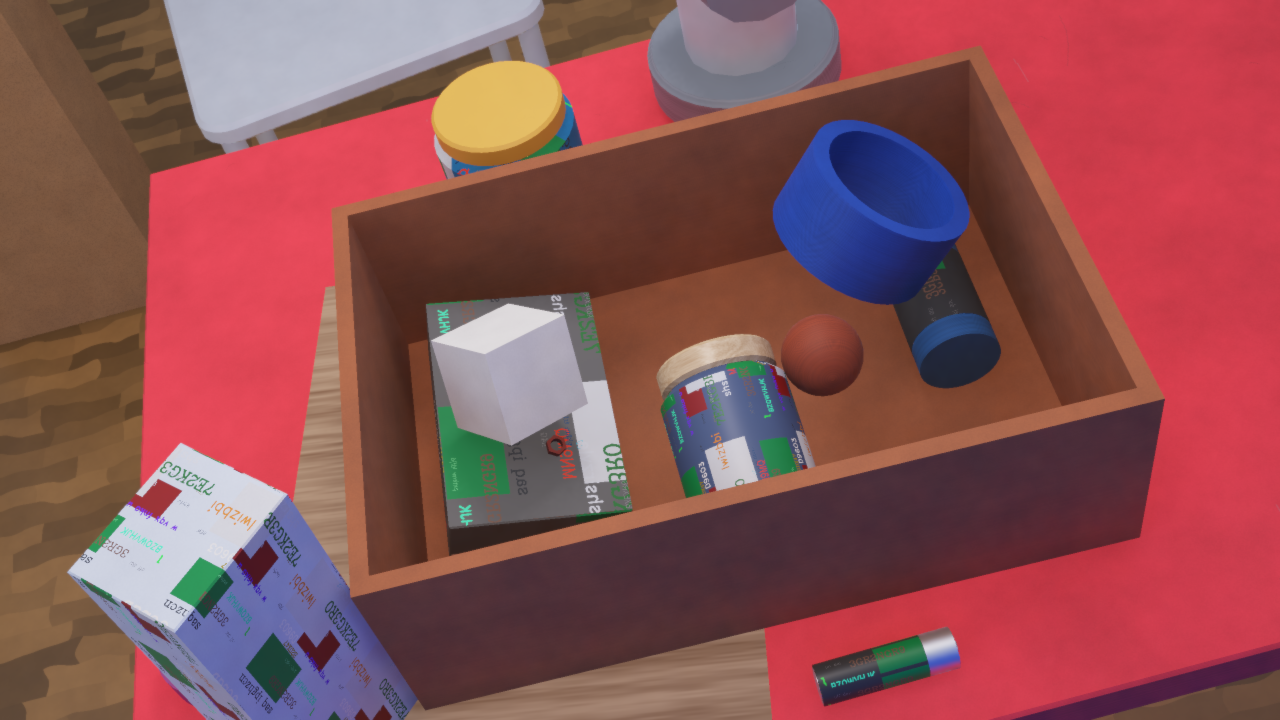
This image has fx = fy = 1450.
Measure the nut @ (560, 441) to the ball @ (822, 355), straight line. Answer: 5.9 in
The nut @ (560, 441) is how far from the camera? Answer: 30.5 in
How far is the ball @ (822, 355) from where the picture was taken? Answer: 28.8 in
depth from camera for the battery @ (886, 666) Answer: 27.7 in
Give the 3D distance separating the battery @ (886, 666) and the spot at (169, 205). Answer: 24.6 in
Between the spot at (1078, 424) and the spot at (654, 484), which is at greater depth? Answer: the spot at (654, 484)
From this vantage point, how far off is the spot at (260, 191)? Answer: 40.6 in
